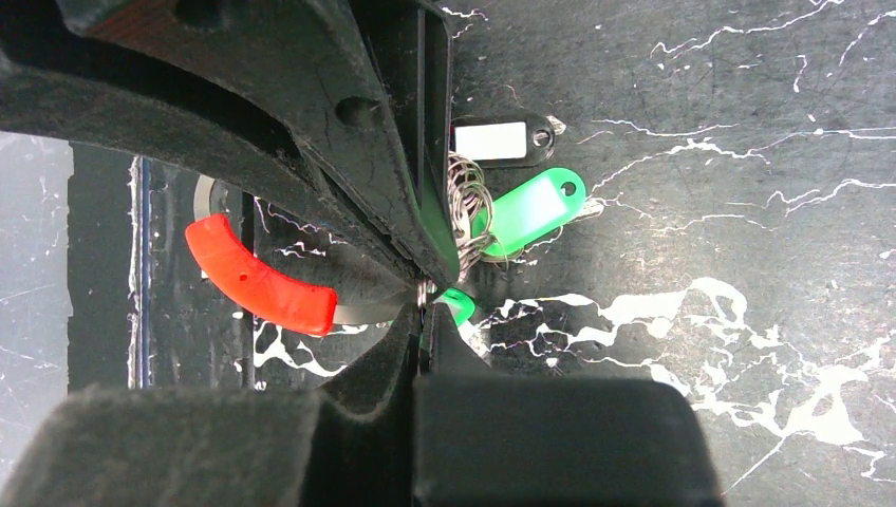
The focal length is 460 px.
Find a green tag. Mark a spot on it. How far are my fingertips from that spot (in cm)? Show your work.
Where the fingertips would meet: pixel (424, 312), depth ≈ 14.9 cm
Green tag: pixel (545, 201), depth ≈ 18.2 cm
Ahead = object depth - fingertip depth = 18.2 - 14.9 = 3.3 cm
Right of the fingertips ≈ 4.6 cm
Down from the fingertips ≈ -4.0 cm
Distance = √(ahead² + right² + down²) = √(3.3² + 4.6² + (-4.0)²) = 6.9 cm
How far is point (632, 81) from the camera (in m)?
0.178
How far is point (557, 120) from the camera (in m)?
0.186
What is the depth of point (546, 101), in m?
0.187
